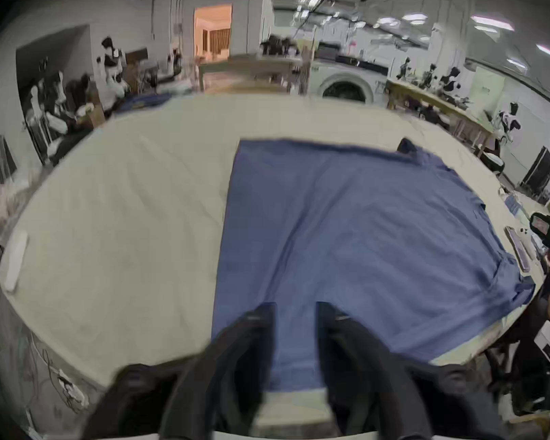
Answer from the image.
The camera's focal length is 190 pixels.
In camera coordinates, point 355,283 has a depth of 21.5 cm.
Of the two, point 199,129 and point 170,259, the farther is point 199,129.
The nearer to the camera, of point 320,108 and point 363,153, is point 363,153.
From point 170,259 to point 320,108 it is 73.8 cm.
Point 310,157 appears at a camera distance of 38.5 cm.
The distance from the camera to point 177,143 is 42.1 cm.
